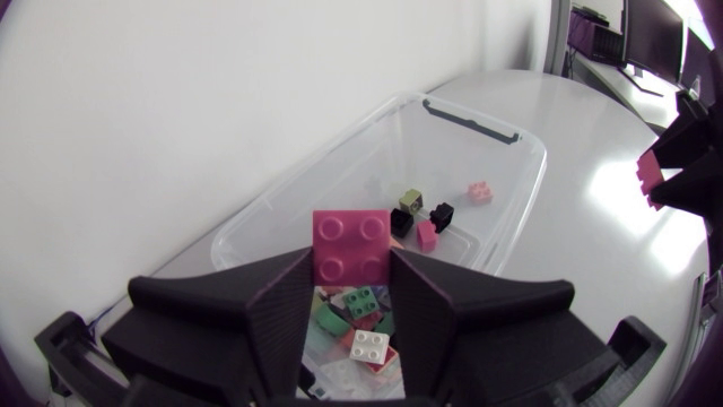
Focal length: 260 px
To pick up the pink brick at <353, 232>, how wide is it across in inches?
1.2 in

Work out how far the pink brick at <353, 232> is from the container at <427, 146>. Measure in inches.
9.8 in

Estimate depth: the pink brick at <353, 232>. Measure in inches.
3.9 in

